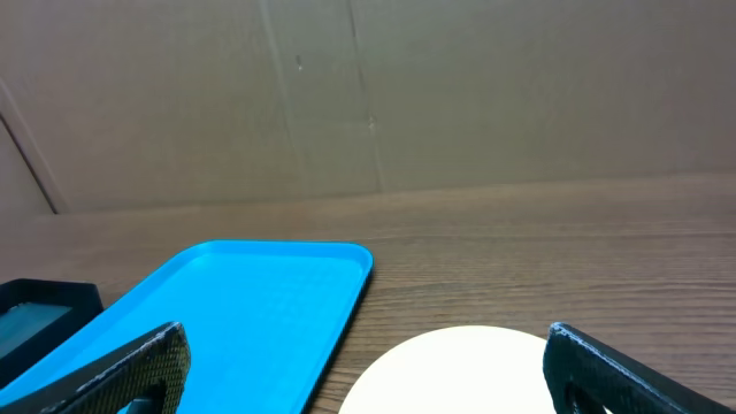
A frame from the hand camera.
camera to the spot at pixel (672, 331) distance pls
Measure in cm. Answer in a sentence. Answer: Relative to the camera, the spot at pixel (672, 331) sits at a depth of 29.2cm.
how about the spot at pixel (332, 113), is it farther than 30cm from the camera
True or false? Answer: true
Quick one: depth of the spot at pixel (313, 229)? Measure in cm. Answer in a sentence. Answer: The spot at pixel (313, 229) appears at a camera distance of 56.8cm.
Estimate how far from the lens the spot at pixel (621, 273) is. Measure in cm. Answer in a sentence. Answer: The range from the camera to the spot at pixel (621, 273) is 36.1cm.
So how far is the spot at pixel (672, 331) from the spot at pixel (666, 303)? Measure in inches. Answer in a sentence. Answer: In the real scene, the spot at pixel (672, 331) and the spot at pixel (666, 303) are separated by 1.4in, point to point.
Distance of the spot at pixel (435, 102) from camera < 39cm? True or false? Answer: false
